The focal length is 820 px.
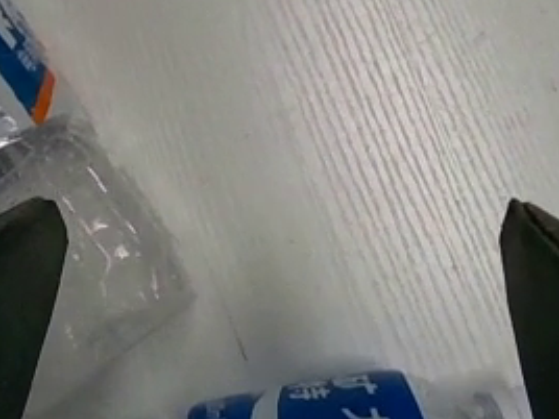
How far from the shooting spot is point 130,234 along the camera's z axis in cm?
29.4

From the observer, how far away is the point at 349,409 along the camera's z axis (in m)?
0.24

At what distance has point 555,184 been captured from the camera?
29.8 centimetres

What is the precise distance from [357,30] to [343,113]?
0.03m

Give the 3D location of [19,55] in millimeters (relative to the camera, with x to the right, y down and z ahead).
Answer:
(-81, -49, 255)

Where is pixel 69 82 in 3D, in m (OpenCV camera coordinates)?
(-0.076, -0.047, 0.297)

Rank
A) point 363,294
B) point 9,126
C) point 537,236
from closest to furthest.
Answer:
1. point 537,236
2. point 9,126
3. point 363,294

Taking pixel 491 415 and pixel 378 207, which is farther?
pixel 378 207

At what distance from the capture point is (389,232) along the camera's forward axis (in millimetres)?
296

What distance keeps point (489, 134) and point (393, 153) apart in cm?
3.7

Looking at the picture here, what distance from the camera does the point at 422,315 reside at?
294 mm

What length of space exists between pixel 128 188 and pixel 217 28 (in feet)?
0.22

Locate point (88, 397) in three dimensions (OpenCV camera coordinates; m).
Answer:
(-0.065, 0.064, 0.291)

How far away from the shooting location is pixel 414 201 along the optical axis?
0.30 m

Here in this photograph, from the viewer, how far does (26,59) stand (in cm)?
25.6

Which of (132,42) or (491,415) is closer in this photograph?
(491,415)

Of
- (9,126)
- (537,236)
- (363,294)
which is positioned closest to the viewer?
(537,236)

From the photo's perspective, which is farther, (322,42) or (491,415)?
(322,42)

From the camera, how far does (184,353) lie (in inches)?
11.50

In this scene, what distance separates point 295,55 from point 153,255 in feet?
0.29

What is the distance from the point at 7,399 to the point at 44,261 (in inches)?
0.99

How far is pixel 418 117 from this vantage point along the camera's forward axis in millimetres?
298
